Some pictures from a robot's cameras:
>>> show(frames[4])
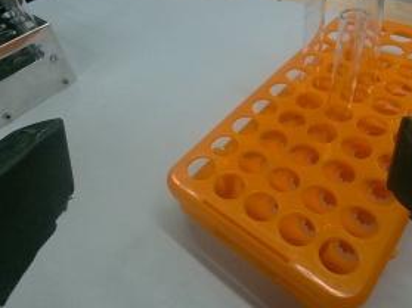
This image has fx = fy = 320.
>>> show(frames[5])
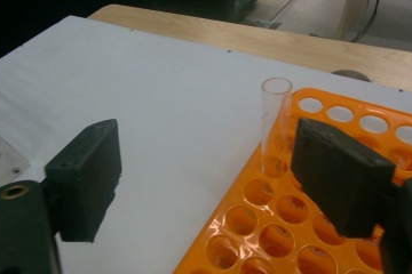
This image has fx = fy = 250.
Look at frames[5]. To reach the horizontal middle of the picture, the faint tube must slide left.
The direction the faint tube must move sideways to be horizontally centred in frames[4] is left.
